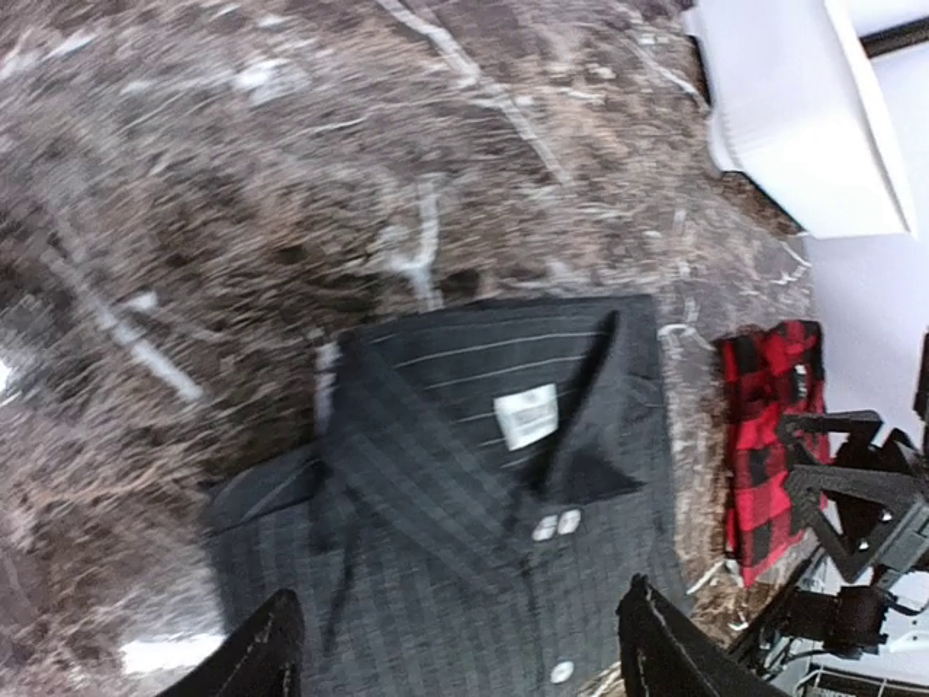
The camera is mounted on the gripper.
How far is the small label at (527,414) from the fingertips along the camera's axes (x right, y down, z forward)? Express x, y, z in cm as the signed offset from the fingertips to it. (3.0, -2.7, 11.7)
